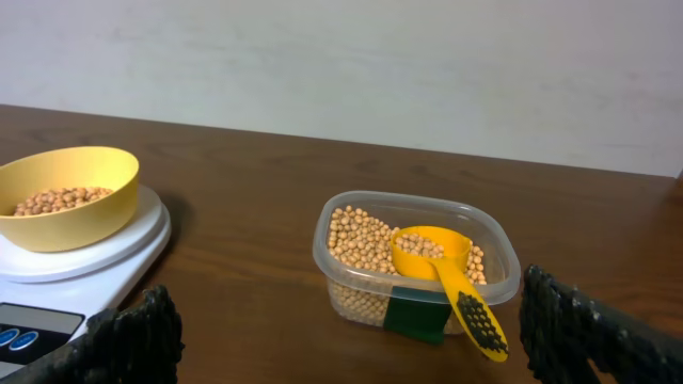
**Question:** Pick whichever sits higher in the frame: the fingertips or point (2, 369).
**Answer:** the fingertips

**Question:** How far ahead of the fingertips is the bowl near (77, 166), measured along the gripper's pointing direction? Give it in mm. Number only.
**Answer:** 246

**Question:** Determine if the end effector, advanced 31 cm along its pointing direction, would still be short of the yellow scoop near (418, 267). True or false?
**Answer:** false

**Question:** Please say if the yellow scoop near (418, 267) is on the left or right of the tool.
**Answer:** right

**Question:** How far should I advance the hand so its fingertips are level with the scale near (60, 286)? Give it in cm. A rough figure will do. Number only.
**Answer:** 14

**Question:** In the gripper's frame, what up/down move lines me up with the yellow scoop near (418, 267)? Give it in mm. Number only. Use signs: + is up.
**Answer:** -93

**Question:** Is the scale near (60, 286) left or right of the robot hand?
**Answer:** left

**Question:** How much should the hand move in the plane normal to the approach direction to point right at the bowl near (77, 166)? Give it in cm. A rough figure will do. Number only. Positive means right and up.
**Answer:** -26, -5

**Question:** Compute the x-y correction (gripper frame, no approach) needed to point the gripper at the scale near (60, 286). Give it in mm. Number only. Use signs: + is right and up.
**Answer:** -222, -112

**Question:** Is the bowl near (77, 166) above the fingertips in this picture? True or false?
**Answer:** true

